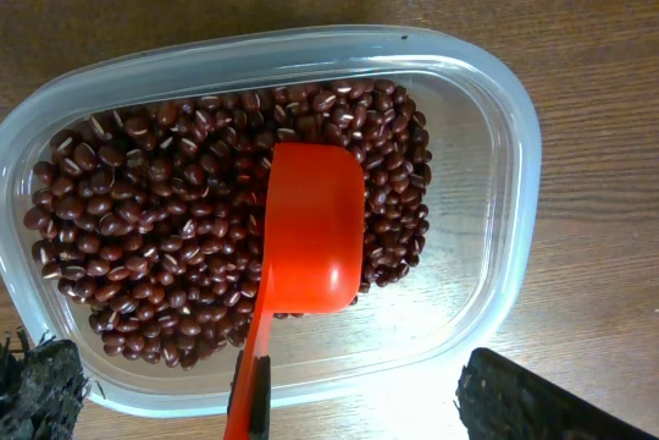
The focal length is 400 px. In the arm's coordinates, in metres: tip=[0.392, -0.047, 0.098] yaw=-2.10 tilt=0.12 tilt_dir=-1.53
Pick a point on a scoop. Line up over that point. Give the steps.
Scoop: pixel (314, 215)
Where the gripper would land: (264, 271)
Error right in the image ~ 0.014 m
Error up in the image ~ 0.026 m
Image right, in the arm's axes = (cos(yaw), sin(yaw)) = (cos(-2.10), sin(-2.10)) = (-0.505, -0.863)
Image up, in the arm's axes = (-sin(yaw), cos(yaw)) = (0.863, -0.505)
Move = error right * image right + error up * image up = 0.014 * (-0.505, -0.863) + 0.026 * (0.863, -0.505) = (0.015, -0.025) m
New position = tip + move = (0.392, -0.047) + (0.015, -0.025) = (0.407, -0.072) m
Distance to move = sqrt(0.015**2 + (-0.025)**2) = 0.029 m
Already lined up (within 0.02 m)? 0.029 >= 0.02, so no
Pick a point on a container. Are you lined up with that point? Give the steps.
Container: pixel (404, 336)
Where the gripper would land: (264, 271)
Error right in the image ~ 0.084 m
Error up in the image ~ -0.081 m
Image right, in the arm's axes = (cos(yaw), sin(yaw)) = (cos(-2.10), sin(-2.10)) = (-0.505, -0.863)
Image up, in the arm's axes = (-sin(yaw), cos(yaw)) = (0.863, -0.505)
Move = error right * image right + error up * image up = 0.084 * (-0.505, -0.863) + (-0.081) * (0.863, -0.505) = (-0.112, -0.032) m
New position = tip + move = (0.392, -0.047) + (-0.112, -0.032) = (0.280, -0.079) m
Distance to move = sqrt((-0.112)**2 + (-0.032)**2) = 0.116 m
Lined up (within 0.02 m)? 0.116 >= 0.02, so no
